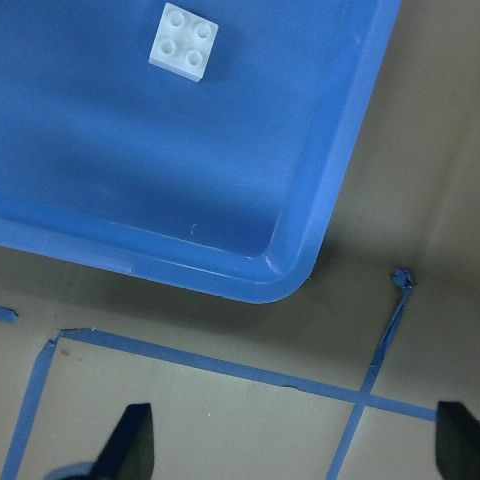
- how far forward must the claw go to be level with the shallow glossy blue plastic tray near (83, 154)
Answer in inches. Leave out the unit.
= 5.2
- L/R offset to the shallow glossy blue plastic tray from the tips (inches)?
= left: 4.7
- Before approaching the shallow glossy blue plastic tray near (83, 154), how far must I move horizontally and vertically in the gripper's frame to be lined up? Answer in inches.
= left: 4.7, up: 3.8
